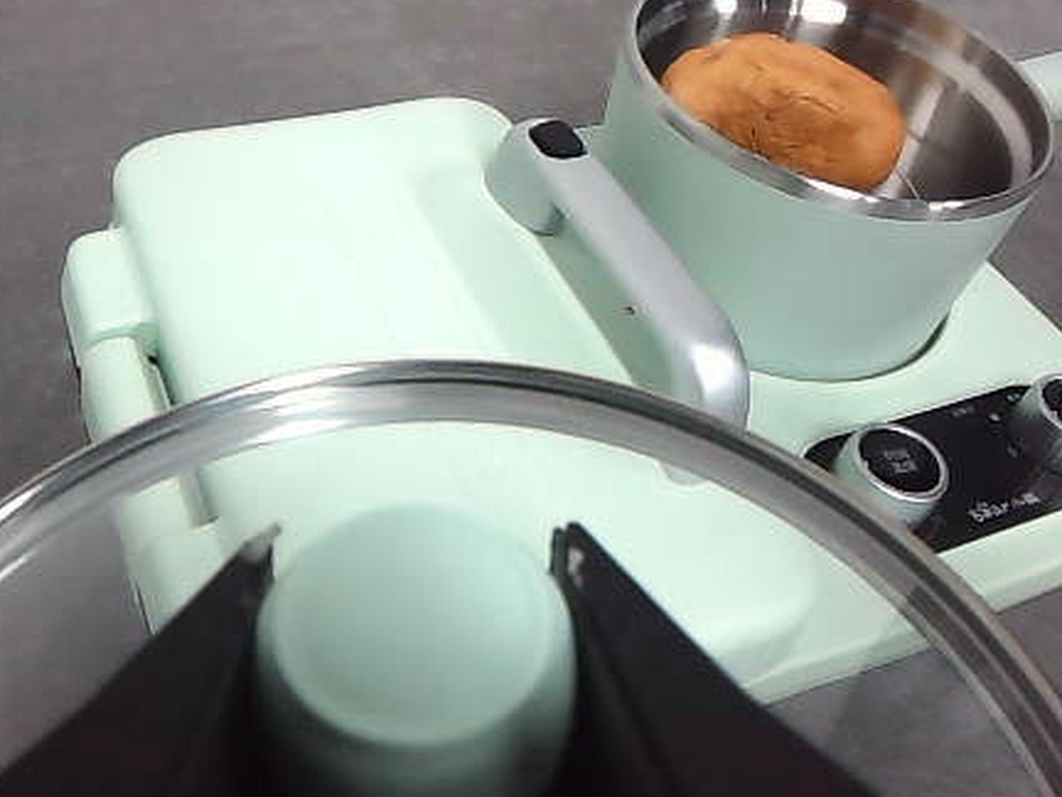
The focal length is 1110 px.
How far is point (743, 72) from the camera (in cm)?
41.7
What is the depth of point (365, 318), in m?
0.371
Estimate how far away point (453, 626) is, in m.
0.097
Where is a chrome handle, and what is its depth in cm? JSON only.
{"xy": [630, 264], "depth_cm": 34.9}
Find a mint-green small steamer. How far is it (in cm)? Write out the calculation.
Pixel: (814, 202)
Opposite edges: (606, 110), (1004, 237)
Size in pixels = sqrt((1004 - 606)^2 + (237 - 110)^2) = 418 px
Real size ≈ 14.4 cm
Depth = focal length * real size / size in pixels = 1110 * 14.4 / 418 = 38.2 cm
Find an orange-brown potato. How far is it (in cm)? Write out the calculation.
Pixel: (790, 109)
Opposite edges: (692, 49), (898, 160)
Size in pixels = sqrt((898 - 692)^2 + (160 - 49)^2) = 234 px
Real size ≈ 8.6 cm
Depth = focal length * real size / size in pixels = 1110 * 8.6 / 234 = 40.8 cm
